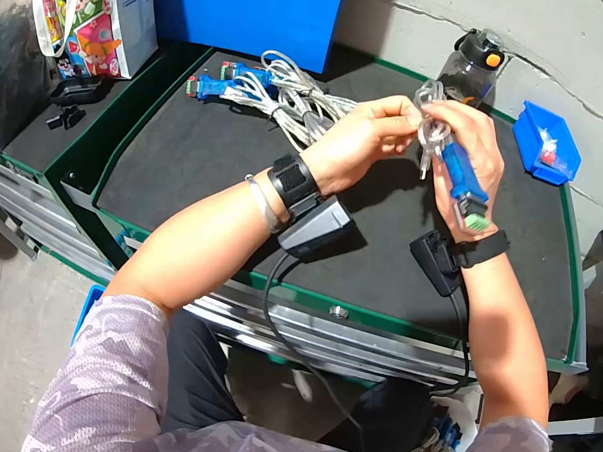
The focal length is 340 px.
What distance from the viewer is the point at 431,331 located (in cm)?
34.6

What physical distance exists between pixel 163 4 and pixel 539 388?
2.642 ft

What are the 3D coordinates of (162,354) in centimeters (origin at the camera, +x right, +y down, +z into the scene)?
(-12.4, 10.6, 25.7)

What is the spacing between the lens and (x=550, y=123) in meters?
0.499

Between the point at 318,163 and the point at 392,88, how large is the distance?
0.330 meters

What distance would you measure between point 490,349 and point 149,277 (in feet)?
1.123

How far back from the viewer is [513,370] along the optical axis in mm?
277

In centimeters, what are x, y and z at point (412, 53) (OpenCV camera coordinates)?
(19.1, -32.4, 53.8)

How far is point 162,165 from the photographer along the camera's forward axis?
40.6cm

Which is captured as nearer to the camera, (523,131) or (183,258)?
(183,258)

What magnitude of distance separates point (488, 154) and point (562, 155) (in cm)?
37.8

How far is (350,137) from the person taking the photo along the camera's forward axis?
0.298 m

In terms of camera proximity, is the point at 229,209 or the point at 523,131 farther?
the point at 523,131

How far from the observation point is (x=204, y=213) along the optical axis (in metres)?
0.301

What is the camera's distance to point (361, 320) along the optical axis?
1.206 ft

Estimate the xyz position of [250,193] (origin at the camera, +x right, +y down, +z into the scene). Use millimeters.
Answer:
(-48, -30, 310)

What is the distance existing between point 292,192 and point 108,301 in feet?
0.655

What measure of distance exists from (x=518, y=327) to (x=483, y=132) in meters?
0.203

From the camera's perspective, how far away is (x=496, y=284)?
29.2 centimetres

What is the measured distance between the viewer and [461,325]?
33.9cm
